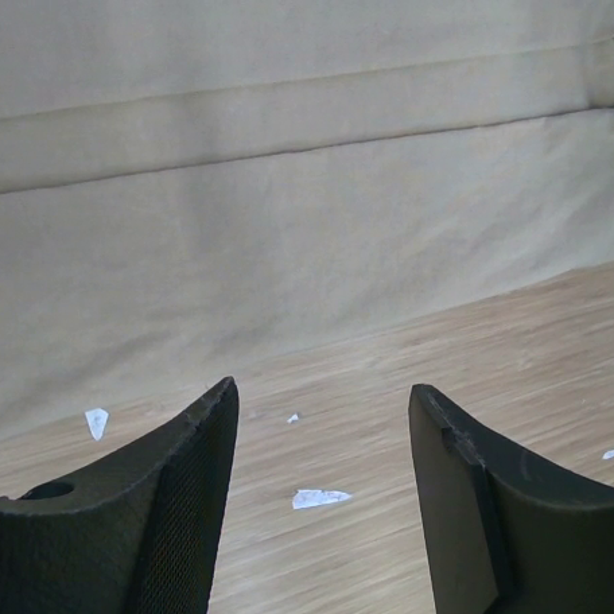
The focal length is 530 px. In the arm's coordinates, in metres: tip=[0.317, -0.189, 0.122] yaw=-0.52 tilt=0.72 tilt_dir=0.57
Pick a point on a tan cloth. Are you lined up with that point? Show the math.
Tan cloth: pixel (166, 194)
Spot straight below the gripper: (242, 311)
Offset right in the image ≈ -0.030 m
Offset up in the image ≈ 0.052 m
Image right, in the arm's axes = (cos(yaw), sin(yaw)) = (cos(-0.52), sin(-0.52)) = (0.868, -0.497)
Image up, in the arm's axes = (-sin(yaw), cos(yaw)) = (0.497, 0.868)
Move = offset right × image right + offset up × image up = -0.030 × (0.868, -0.497) + 0.052 × (0.497, 0.868) = (0.000, 0.060) m
Goal = tip + move = (0.317, -0.189) + (0.000, 0.060) = (0.317, -0.129) m
Distance to move = √(0.000² + 0.060²) = 0.060 m
Lined up (within 0.02 m)? 0.060 ≥ 0.02, so no
